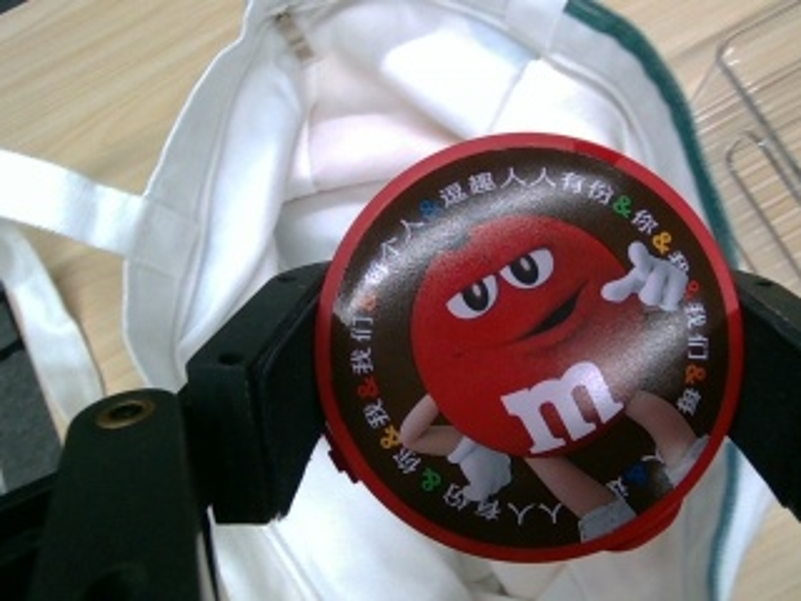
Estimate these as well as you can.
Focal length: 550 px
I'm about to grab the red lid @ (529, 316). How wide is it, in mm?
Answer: 59
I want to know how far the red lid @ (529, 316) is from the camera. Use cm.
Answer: 7.5
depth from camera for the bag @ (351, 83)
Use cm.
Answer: 29.0
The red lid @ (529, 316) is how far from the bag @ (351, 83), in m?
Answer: 0.257
